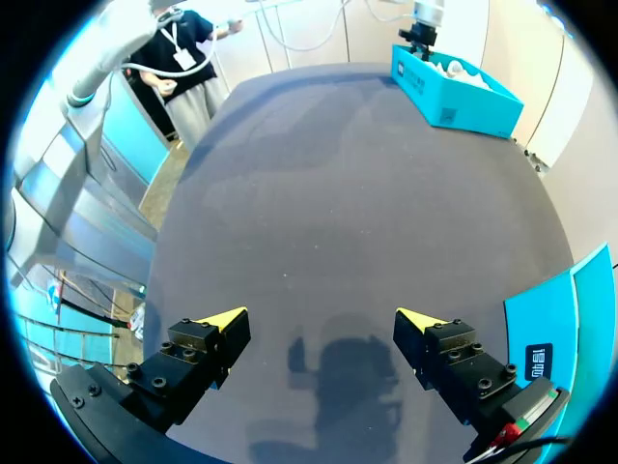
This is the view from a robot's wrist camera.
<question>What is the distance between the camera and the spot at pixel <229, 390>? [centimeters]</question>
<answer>Estimated at 20.8 cm.</answer>
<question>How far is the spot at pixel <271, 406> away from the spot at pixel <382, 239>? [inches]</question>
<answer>Approximately 11.2 in.</answer>
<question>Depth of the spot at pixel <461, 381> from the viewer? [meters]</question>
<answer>About 0.041 m from the camera.</answer>
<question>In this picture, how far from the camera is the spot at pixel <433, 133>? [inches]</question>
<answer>Depth: 14.8 in.</answer>
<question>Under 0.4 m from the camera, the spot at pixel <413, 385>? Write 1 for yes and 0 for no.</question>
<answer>1</answer>
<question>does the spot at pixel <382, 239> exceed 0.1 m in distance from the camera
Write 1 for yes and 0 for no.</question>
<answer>1</answer>
